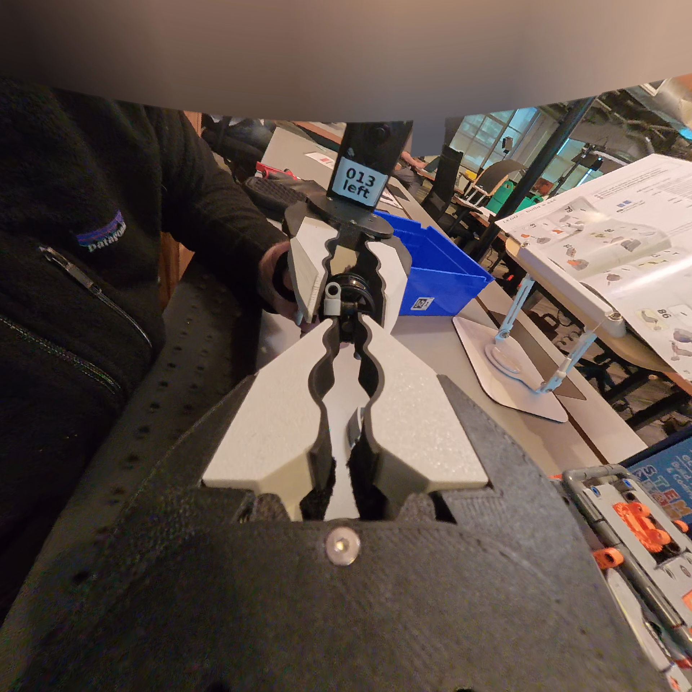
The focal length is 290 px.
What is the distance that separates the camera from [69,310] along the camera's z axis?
167 millimetres

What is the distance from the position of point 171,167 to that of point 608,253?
563 millimetres

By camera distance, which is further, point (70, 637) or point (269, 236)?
point (269, 236)

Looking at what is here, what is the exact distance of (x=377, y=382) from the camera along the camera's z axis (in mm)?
95

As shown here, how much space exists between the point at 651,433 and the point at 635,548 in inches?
105.88

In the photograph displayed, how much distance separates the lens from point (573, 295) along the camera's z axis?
1.276 ft

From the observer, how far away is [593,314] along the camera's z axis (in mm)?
364

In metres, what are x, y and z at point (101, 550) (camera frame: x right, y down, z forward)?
(-0.132, 0.111, 0.157)

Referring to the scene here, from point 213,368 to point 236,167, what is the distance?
2.187 m

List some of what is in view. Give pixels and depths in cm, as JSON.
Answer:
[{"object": "black jacket", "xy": [74, 299], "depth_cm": 17.1}, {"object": "open booklet", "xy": [599, 243], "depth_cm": 42.2}]

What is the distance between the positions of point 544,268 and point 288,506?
503 mm

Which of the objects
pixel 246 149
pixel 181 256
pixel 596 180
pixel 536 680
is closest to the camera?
pixel 536 680

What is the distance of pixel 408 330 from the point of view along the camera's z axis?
1.626ft

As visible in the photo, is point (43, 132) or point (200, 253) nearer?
point (43, 132)

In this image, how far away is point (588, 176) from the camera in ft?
10.131

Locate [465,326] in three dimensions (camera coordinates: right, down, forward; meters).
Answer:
(0.239, -0.039, 0.581)

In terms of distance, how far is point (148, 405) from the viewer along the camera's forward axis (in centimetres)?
22.6

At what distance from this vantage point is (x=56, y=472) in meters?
0.167
